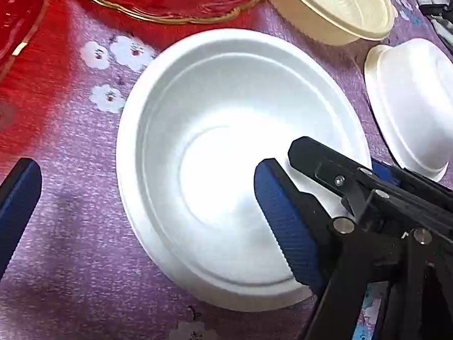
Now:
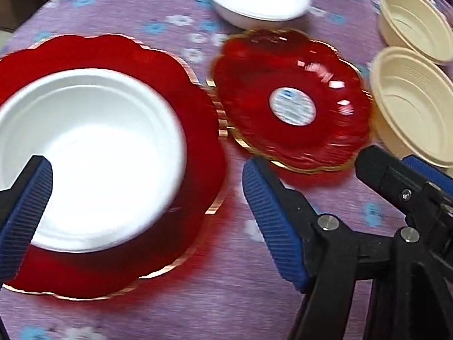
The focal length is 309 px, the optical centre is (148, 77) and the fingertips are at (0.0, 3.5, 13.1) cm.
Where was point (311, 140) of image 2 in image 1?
[182, 0]
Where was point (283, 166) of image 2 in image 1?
[141, 18]
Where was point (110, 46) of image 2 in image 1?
out of view
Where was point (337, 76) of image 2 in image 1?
out of view
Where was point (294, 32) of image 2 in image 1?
out of view
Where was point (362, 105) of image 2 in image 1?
out of view
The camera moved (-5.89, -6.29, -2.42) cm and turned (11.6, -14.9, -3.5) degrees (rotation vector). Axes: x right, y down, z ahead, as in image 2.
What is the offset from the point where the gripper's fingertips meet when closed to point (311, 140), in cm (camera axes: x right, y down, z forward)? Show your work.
Same point in image 1: (182, 0)
Lens distortion: too large to triangulate
Depth ≈ 23.9 cm
Right of the camera ≈ 14.3 cm
Down from the camera ≈ 5.6 cm
From the fingertips = (right, down, depth) - fingertips = (14.3, 5.6, 23.9) - (0.0, 3.5, 13.1) = (14.3, 2.1, 10.8) cm
Would the fingertips close on that exact spot? no
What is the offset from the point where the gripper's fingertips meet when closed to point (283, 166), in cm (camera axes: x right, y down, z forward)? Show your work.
Same point in image 1: (141, 18)
Lens distortion: too large to triangulate
Depth ≈ 19.8 cm
Right of the camera ≈ 9.6 cm
Down from the camera ≈ 6.4 cm
From the fingertips = (right, down, depth) - fingertips = (9.6, 6.4, 19.8) - (0.0, 3.5, 13.1) = (9.6, 2.9, 6.7) cm
Would the fingertips close on that exact spot? no
